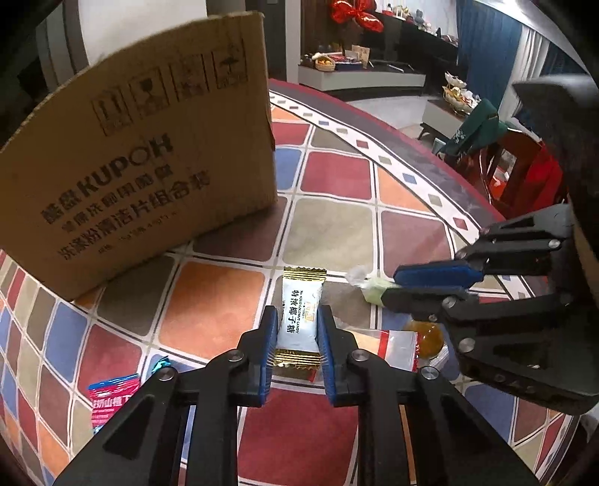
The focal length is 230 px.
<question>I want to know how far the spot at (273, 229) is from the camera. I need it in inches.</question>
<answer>7.1 in.</answer>
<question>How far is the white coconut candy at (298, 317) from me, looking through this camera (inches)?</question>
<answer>4.6 in.</answer>
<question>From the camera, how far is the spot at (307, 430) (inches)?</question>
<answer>4.2 in.</answer>
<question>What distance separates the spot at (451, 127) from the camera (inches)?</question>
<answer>48.9 in.</answer>
